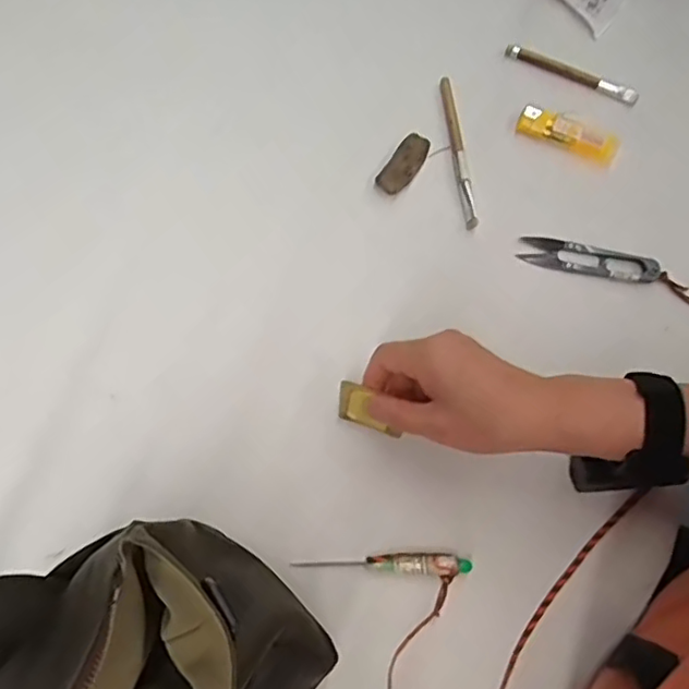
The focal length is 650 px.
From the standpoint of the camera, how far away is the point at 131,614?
306 millimetres

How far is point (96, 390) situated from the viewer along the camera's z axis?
47.4 centimetres

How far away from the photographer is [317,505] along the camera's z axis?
0.460 m

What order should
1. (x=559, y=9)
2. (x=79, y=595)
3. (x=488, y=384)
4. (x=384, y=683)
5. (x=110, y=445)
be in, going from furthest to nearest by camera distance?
1. (x=559, y=9)
2. (x=110, y=445)
3. (x=384, y=683)
4. (x=488, y=384)
5. (x=79, y=595)

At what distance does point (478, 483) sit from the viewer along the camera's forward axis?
1.465ft

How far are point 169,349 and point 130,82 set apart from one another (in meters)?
0.412

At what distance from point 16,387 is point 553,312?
399 millimetres

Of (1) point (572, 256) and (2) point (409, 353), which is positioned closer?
(2) point (409, 353)

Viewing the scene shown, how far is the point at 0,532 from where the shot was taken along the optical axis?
0.447 metres

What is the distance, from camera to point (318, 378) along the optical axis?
0.465 meters

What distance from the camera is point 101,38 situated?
0.743m

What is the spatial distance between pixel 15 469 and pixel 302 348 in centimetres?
21.4

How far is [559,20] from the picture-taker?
53.0 centimetres

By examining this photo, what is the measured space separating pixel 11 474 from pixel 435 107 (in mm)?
420

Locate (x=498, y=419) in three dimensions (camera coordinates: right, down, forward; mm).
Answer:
(90, 43, 376)

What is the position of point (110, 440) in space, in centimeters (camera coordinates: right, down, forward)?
(-16.5, 6.8, 46.9)

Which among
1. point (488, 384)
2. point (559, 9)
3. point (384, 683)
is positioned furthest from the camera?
point (559, 9)

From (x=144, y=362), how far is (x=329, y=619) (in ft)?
0.717

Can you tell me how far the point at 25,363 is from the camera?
0.479 meters

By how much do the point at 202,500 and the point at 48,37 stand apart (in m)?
0.590

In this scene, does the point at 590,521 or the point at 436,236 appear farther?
the point at 436,236

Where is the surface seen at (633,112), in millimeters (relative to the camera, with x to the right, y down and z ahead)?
(235, -188, 516)

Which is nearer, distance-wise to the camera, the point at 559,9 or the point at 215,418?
the point at 215,418
